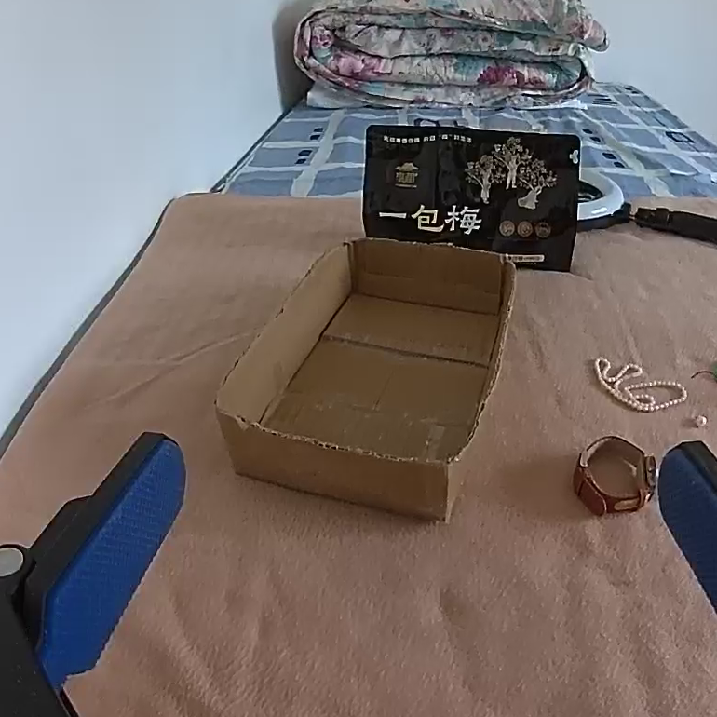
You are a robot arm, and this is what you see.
will need to grip the cardboard box located at (x=358, y=395), how wide is it
Give it in millimetres.
=> 188
Of the pink fleece blanket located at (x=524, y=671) and the cardboard box located at (x=358, y=395), which is a longer way from the camera?
=> cardboard box
how far apart the cardboard box located at (x=358, y=395) and the brown-strap watch located at (x=612, y=474)
Give it in millimetres.
=> 205
